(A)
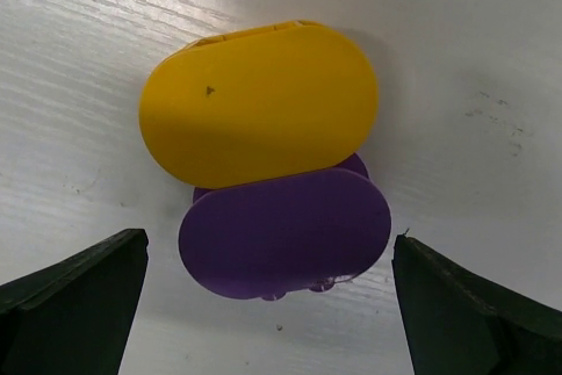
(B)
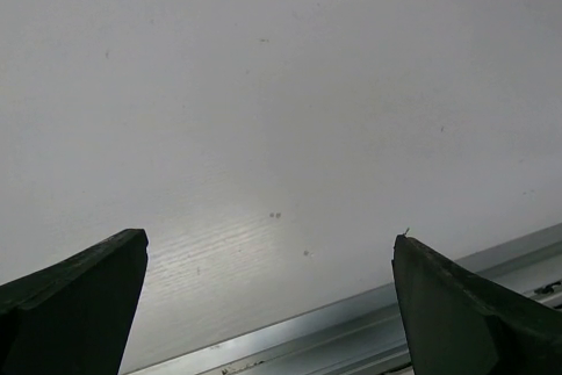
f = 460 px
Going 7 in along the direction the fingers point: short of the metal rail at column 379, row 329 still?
No
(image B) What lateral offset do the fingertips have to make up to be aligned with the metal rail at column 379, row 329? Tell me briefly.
Maybe 3.2 in to the right.
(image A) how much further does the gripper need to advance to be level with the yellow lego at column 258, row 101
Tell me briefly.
It's 0.5 in.
